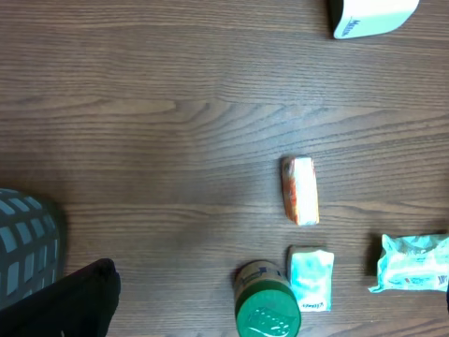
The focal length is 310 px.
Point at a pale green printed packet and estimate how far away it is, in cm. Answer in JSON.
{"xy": [416, 258], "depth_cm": 37.2}
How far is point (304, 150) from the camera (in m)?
0.381
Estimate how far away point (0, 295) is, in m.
0.218
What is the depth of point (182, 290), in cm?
37.1
